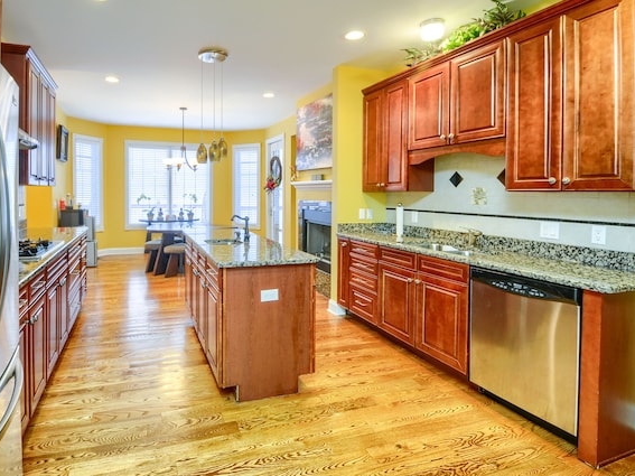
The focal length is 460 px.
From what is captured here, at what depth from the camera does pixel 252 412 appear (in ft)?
8.99

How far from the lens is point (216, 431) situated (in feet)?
8.21

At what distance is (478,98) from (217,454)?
279cm

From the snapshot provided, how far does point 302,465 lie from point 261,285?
3.58ft

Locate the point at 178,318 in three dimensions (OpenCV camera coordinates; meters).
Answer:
(-1.45, 0.84, 4.78)

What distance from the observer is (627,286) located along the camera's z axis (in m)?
2.13

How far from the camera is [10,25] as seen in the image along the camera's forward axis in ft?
12.2

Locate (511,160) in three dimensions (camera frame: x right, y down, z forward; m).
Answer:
(1.26, -0.50, 2.94)

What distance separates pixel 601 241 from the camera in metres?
2.68

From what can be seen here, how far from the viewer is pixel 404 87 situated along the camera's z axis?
4.05 metres

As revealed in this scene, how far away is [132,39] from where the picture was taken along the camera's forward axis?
4.08m

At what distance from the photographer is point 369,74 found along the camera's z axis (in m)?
4.86

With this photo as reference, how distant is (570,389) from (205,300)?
2408mm

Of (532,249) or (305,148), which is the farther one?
(305,148)

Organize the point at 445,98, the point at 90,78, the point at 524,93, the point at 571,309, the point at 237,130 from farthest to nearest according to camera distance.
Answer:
the point at 237,130 > the point at 90,78 > the point at 445,98 > the point at 524,93 > the point at 571,309

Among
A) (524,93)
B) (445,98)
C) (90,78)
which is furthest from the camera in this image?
(90,78)

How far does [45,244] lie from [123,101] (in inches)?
158

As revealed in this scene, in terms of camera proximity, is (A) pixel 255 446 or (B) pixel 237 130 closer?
(A) pixel 255 446

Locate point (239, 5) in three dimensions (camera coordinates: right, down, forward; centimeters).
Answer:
(-57, -169, 332)

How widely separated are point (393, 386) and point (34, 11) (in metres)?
3.83

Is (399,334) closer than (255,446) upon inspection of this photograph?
No

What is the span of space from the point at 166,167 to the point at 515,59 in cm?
791

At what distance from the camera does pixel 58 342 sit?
131 inches
